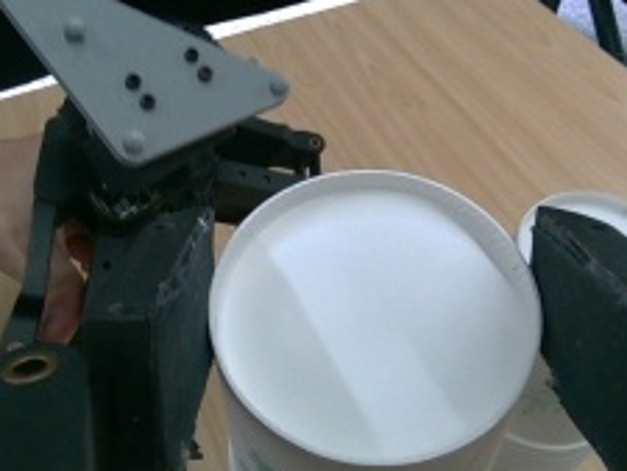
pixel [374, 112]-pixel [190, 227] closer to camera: Pixel [190, 227]
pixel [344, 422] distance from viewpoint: 0.079 meters
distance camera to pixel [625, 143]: 0.475 meters
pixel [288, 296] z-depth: 0.091 meters
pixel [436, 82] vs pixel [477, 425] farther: Pixel [436, 82]
